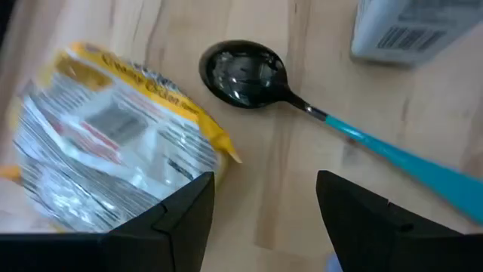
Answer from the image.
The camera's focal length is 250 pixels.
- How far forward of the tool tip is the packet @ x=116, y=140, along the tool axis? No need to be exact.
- 3 cm from the fingertips.
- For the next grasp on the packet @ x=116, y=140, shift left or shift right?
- Left for the packet @ x=116, y=140.
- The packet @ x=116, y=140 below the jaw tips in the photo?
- No.
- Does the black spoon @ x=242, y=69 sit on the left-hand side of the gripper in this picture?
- yes
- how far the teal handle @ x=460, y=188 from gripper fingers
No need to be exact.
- About 11 cm from the teal handle @ x=460, y=188.
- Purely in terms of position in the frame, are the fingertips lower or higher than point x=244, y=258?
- The fingertips are higher in the frame.
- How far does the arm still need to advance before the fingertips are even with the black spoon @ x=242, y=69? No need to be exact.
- 6 cm ahead.
